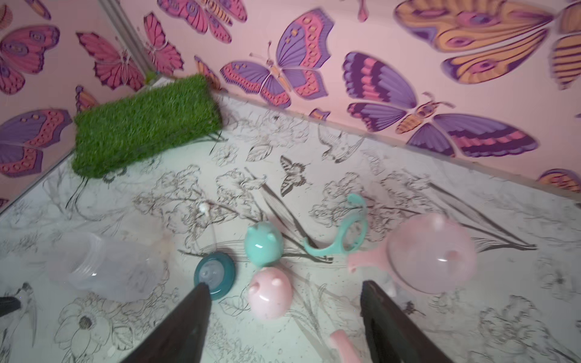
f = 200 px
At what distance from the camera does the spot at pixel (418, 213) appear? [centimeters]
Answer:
I'd estimate 37.9 cm.
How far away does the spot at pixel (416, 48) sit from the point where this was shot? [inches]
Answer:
Its depth is about 13.7 in.
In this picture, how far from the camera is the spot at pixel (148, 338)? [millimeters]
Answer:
It's about 65 mm away.
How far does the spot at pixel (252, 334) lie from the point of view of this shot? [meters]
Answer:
Looks like 0.302 m.
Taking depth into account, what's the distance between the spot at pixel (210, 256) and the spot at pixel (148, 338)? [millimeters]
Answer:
It's about 292 mm.
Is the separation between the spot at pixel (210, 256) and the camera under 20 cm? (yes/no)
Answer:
no
